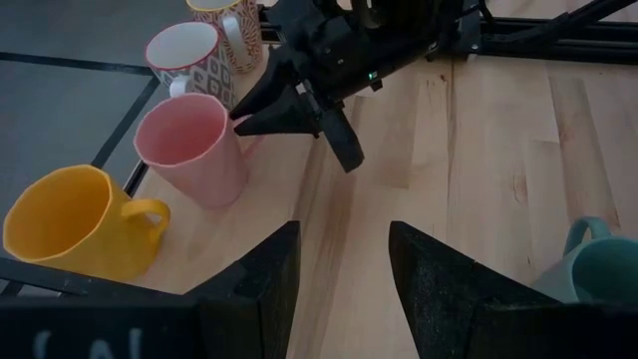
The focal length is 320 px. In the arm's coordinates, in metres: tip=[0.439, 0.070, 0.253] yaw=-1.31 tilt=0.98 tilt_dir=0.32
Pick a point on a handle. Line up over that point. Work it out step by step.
Handle: at (138, 207)
Spot straight below the gripper: (358, 355)
Offset right in the picture ≈ -0.181 m
Offset up in the picture ≈ 0.097 m
Picture right, in the arm's axes = (cos(yaw), sin(yaw)) = (cos(-1.31), sin(-1.31)) = (0.258, -0.966)
Picture up, in the arm's axes = (-sin(yaw), cos(yaw)) = (0.966, 0.258)
Move = offset right * picture right + offset up * picture up = -0.181 * (0.258, -0.966) + 0.097 * (0.966, 0.258) = (0.047, 0.200) m
Target = tip + move = (0.439, 0.070) + (0.047, 0.200) = (0.486, 0.270) m
Distance to move = sqrt(0.047^2 + 0.200^2) = 0.205 m
Lined up already (within 0.02 m)? 0.205 >= 0.02, so no
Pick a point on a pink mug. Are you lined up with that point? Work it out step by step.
Pink mug: at (186, 145)
Spot straight below the gripper: (358, 355)
Offset right in the picture ≈ -0.168 m
Offset up in the picture ≈ 0.186 m
Picture right, in the arm's axes = (cos(yaw), sin(yaw)) = (cos(-1.31), sin(-1.31)) = (0.258, -0.966)
Picture up, in the arm's axes = (-sin(yaw), cos(yaw)) = (0.966, 0.258)
Move = offset right * picture right + offset up * picture up = -0.168 * (0.258, -0.966) + 0.186 * (0.966, 0.258) = (0.136, 0.210) m
Target = tip + move = (0.439, 0.070) + (0.136, 0.210) = (0.575, 0.280) m
Distance to move = sqrt(0.136^2 + 0.210^2) = 0.250 m
Lined up (within 0.02 m)? 0.250 >= 0.02, so no
